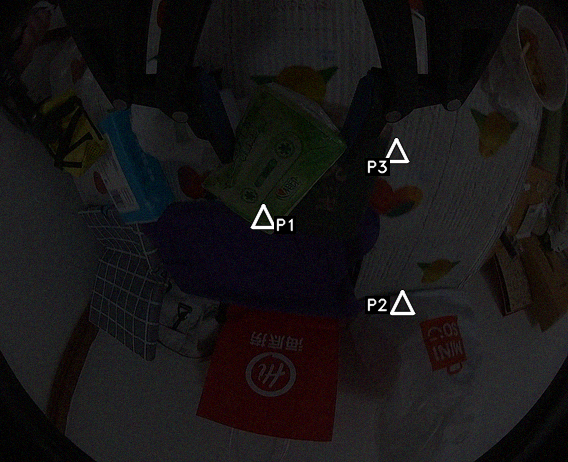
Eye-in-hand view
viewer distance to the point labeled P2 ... 31.4 centimeters
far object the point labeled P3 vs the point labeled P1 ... the point labeled P3
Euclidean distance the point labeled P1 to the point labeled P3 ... 17.4 centimeters
